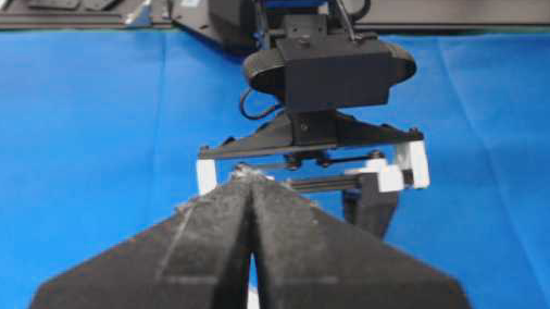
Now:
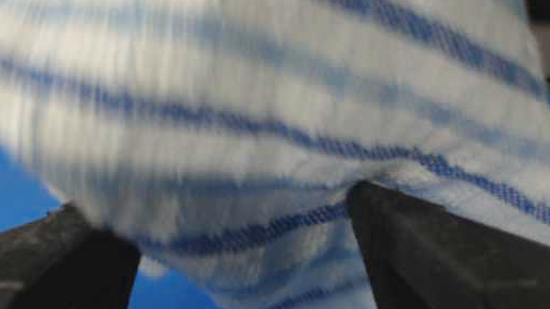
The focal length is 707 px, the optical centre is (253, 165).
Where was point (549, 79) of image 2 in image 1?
[522, 24]
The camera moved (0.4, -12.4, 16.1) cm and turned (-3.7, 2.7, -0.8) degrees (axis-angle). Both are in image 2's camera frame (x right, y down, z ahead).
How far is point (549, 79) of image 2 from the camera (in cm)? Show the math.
In image 1: (522, 24)
Lens distortion: small
Without the rotation = (522, 24) rotated by (3.7, -2.7, 0.8) degrees = (490, -18)
Shift in y = -18 - 79 = -97 px
Pixels from centre = -18 - 165 = -183 px
Depth = (focal length * move down - pixels from centre * move ahead) / shift = (707 * (-12.4) - (-183) * 16.1) / (-97) = (-8766.8 - (-2946.3)) / (-97) = -5820.5 / (-97) = 60.0 cm
